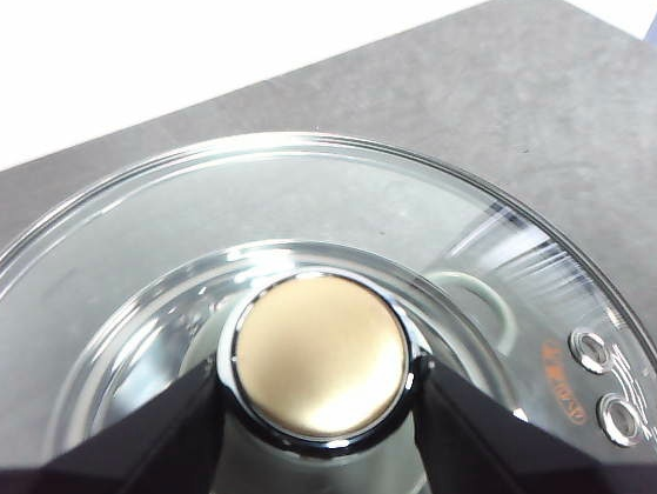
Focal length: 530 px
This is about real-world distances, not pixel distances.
The spot at pixel (343,295) and the spot at pixel (259,119) are 56 centimetres apart.
Measured from the camera, the farther of the spot at pixel (565,339) and the spot at pixel (484,473) is the spot at pixel (565,339).
In camera coordinates, the spot at pixel (438,475) has a depth of 11 centimetres.
The spot at pixel (343,295) is at a depth of 12 centimetres.
The scene depth at the spot at pixel (132,288) is 19 centimetres.
Between the spot at pixel (120,38) and the spot at pixel (259,119), the nearer to the camera turns out to be the spot at pixel (120,38).
